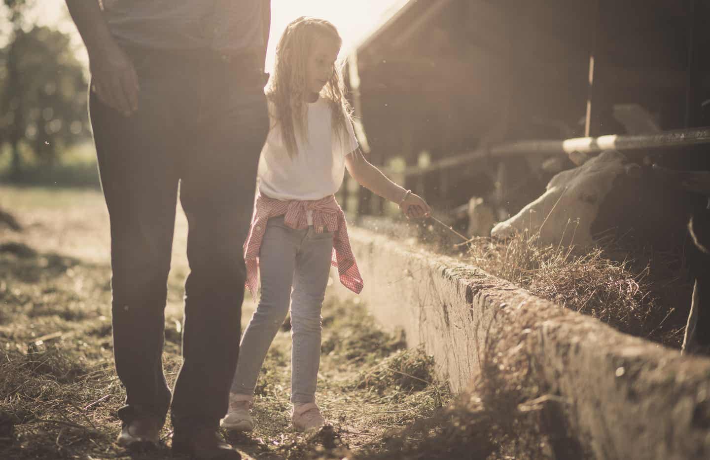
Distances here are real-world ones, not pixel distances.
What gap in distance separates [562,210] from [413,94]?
12.4 ft

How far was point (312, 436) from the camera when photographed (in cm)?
279

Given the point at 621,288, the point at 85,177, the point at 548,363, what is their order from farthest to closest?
the point at 85,177
the point at 621,288
the point at 548,363

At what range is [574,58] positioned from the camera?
641cm

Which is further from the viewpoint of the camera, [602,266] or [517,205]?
[517,205]

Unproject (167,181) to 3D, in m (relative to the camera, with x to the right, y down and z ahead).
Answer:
(-0.61, -0.16, 2.46)

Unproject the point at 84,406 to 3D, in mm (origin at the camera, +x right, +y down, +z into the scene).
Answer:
(-1086, 709, 3033)

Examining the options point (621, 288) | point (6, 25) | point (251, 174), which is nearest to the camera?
point (251, 174)

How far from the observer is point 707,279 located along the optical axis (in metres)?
2.67

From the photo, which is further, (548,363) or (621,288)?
(621,288)

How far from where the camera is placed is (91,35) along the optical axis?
2291 mm

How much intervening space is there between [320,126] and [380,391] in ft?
4.60

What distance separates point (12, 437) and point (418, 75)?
4.78 metres

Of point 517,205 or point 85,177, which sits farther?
point 85,177

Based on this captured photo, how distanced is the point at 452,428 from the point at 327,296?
414 cm

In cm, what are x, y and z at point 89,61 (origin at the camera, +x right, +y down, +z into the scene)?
(-82, -52, 232)

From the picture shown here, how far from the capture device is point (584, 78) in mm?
6492

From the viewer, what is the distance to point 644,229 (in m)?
3.66

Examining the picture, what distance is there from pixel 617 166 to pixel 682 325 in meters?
1.01

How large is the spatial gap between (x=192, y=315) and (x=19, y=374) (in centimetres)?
124

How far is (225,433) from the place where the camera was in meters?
2.91

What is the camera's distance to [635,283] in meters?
3.06

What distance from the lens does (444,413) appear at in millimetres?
2357
